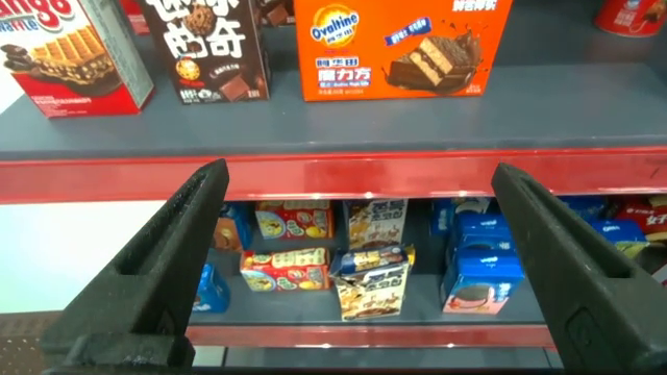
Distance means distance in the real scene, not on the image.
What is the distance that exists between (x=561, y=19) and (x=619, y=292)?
19.16 inches

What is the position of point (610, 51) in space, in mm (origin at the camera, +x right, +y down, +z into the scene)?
(309, -157, 375)

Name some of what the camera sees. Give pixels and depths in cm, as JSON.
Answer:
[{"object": "orange box", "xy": [401, 47], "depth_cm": 29.1}]

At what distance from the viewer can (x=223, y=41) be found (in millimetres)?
292

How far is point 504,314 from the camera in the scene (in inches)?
24.82

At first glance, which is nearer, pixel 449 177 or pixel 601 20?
pixel 449 177

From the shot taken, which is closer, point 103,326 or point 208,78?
point 103,326

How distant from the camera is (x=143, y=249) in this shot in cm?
8.5

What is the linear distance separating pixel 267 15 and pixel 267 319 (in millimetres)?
494

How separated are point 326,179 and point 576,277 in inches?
8.91

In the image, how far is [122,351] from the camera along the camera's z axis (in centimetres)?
6.2

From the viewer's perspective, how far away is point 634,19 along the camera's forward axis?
1.244ft

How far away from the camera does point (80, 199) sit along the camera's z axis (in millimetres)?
313

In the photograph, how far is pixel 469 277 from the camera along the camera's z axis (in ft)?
1.703

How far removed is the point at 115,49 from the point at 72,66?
0.131 feet

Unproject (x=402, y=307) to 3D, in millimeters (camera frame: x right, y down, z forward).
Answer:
(126, 208, 613)

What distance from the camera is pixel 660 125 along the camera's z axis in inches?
11.56

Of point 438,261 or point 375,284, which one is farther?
point 438,261
